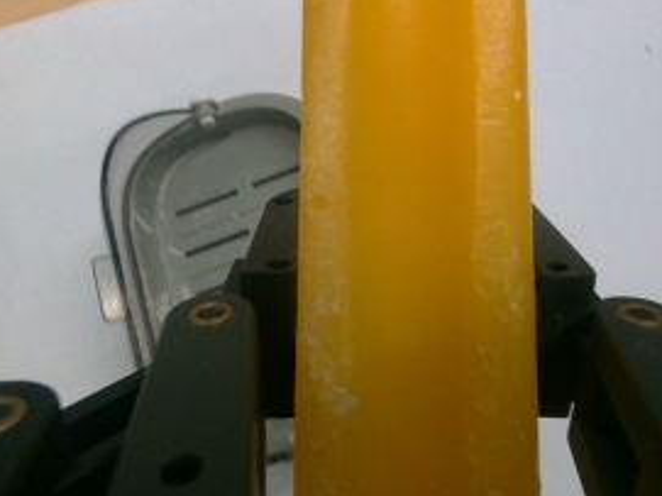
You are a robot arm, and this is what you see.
So which is further, point [489, 155] or point [140, 72]? point [140, 72]
If you measured straight from point [313, 164] to point [489, 155] with a ruler, what would you get? 1.0 inches
Can you tell how far point [309, 274] is from the camera? 3.0 inches
please estimate depth for point [313, 164] 3.0 inches
What's the camera depth reading for point [333, 35]? 3.0 inches
How far is point [257, 106] from me, looking through this camera? 7.6 inches
Along the viewing direction, how far away is point [629, 52]? 10.6 inches
